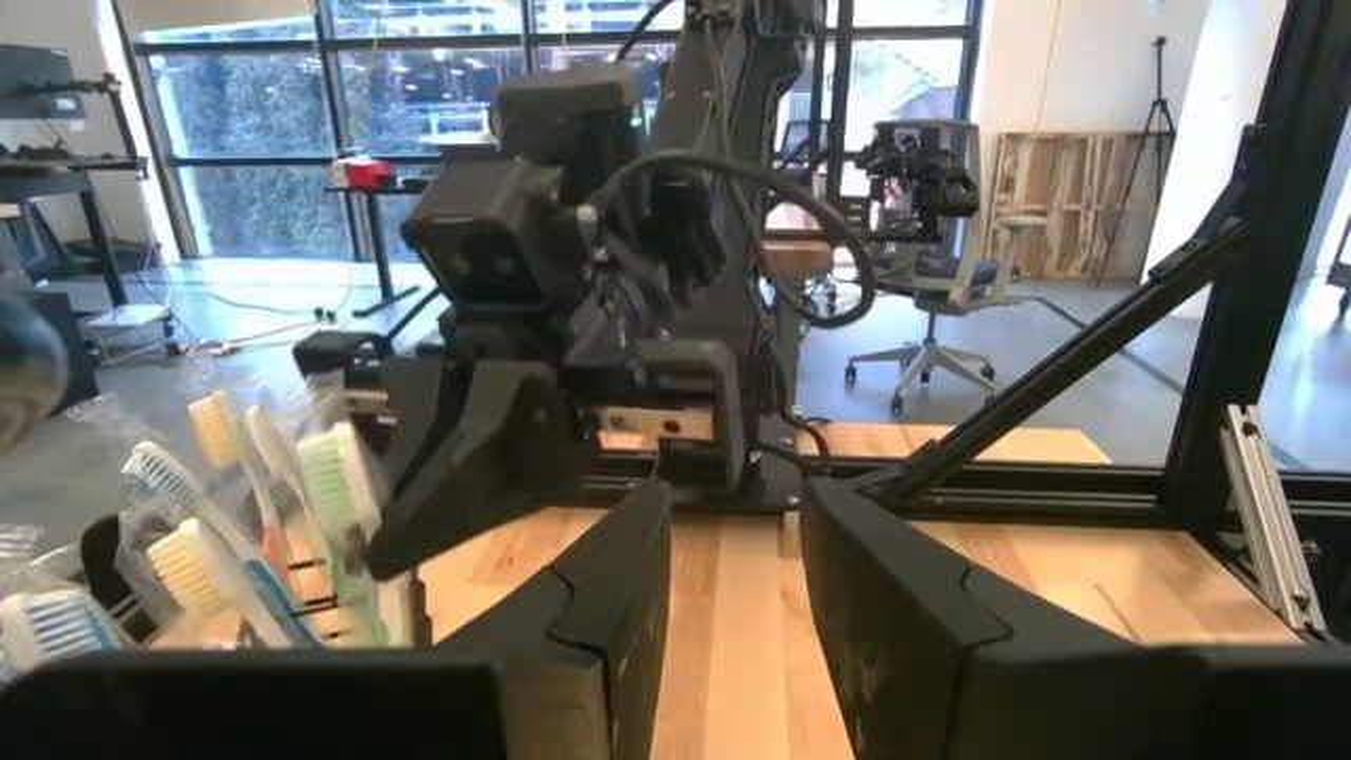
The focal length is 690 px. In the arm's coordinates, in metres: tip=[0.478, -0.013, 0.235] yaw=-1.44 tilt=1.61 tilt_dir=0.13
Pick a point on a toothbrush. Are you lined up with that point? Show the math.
Toothbrush: pixel (58, 625)
Where the gripper would land, going straight down: below the picture
Gap right in the picture ~ -0.165 m
Gap up in the picture ~ 0.043 m
Picture right, in the arm's axes = (cos(yaw), sin(yaw)) = (cos(-1.44), sin(-1.44)) = (0.130, -0.991)
Picture up, in the arm's axes = (-sin(yaw), cos(yaw)) = (0.991, 0.130)
Move = gap right * picture right + gap up * picture up = -0.165 * (0.130, -0.991) + 0.043 * (0.991, 0.130) = (0.021, 0.169) m
Goal = tip + move = (0.478, -0.013) + (0.021, 0.169) = (0.499, 0.156) m
Distance to move = sqrt(0.021**2 + 0.169**2) = 0.170 m
Lined up (within 0.02 m)? 0.170 >= 0.02, so no
